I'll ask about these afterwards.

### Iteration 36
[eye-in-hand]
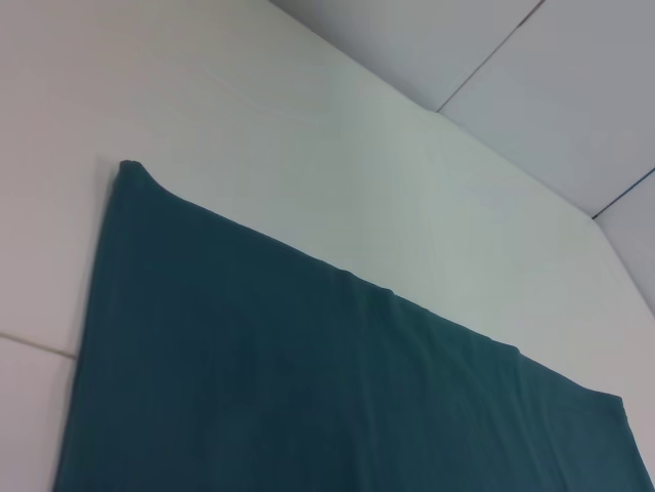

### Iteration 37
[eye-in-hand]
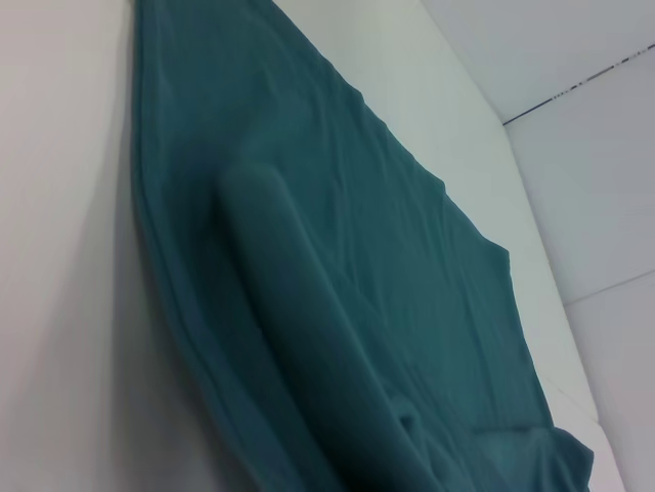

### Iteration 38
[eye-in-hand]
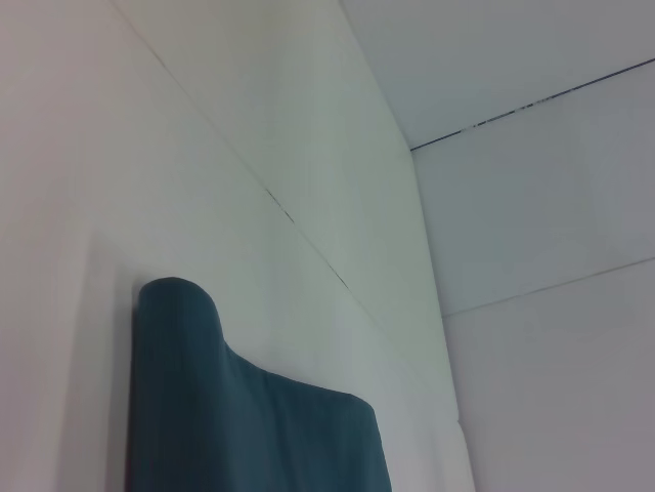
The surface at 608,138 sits 109.5 cm from the camera.
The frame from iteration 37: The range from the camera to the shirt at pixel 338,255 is 37.5 cm.
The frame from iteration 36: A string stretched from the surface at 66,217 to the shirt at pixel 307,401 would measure 16.7 cm.
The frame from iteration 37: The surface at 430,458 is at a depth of 36.6 cm.
